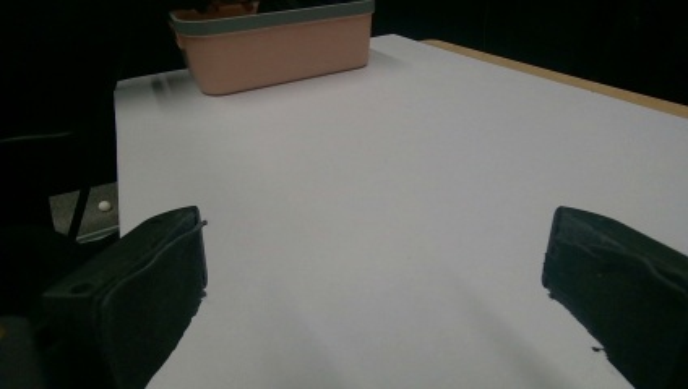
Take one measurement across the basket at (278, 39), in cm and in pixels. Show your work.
True size ≈ 24.4 cm
Edge pixels: (180, 47), (369, 47)
Size in the image = 369 - 180 = 189 px
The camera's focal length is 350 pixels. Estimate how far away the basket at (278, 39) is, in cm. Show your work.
Distance = focal length × true size / size in the image = 350 × 24.4 / 189 = 45.2 cm
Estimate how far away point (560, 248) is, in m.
0.079
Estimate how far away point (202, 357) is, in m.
0.164
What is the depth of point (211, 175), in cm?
29.3
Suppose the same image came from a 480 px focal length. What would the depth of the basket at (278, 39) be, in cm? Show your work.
Distance = focal length × true size / size in the image = 480 × 24.4 / 189 = 62.0 cm
